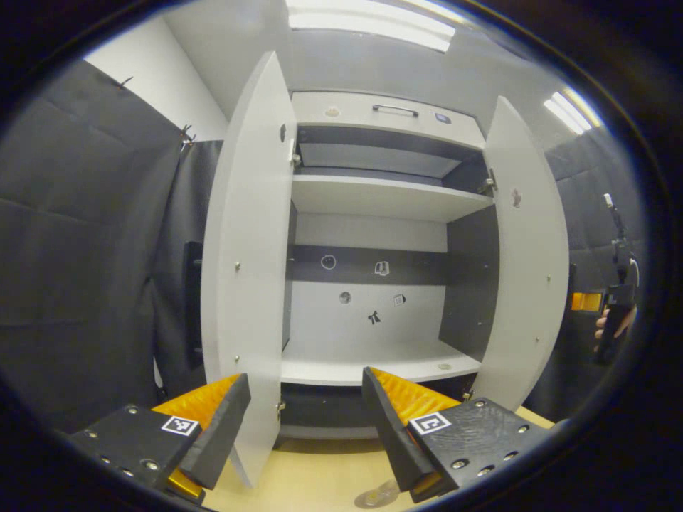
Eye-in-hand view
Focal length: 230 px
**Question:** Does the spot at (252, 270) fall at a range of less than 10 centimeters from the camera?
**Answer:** no

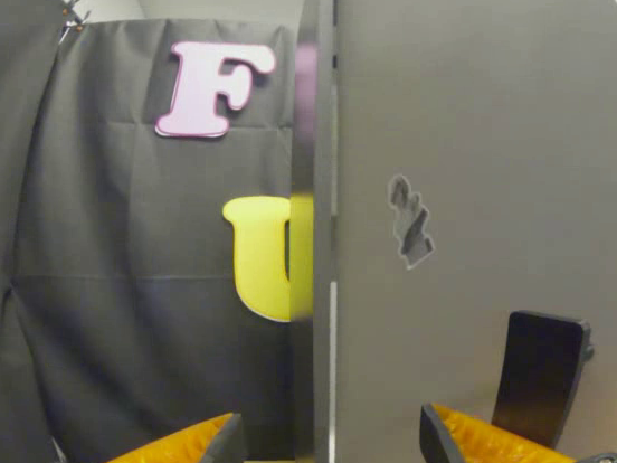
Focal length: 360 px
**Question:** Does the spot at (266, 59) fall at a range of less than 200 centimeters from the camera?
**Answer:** yes

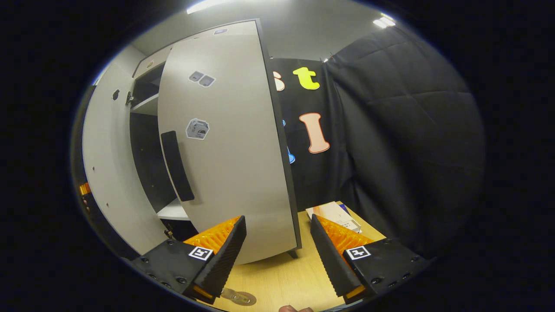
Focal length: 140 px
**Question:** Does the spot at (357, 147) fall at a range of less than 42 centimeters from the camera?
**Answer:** no

